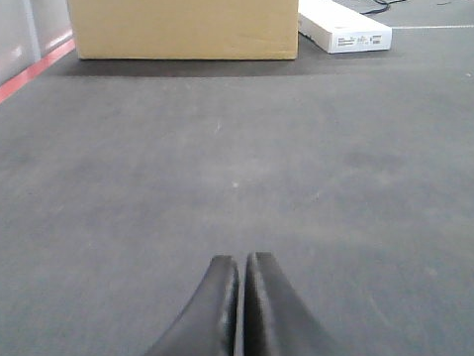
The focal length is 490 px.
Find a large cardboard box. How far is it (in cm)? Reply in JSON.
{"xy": [142, 3], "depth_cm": 85.2}
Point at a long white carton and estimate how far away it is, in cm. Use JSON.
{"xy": [335, 27], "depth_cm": 91.7}
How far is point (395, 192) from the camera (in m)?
0.45
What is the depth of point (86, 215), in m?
0.43
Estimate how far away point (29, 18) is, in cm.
97.2
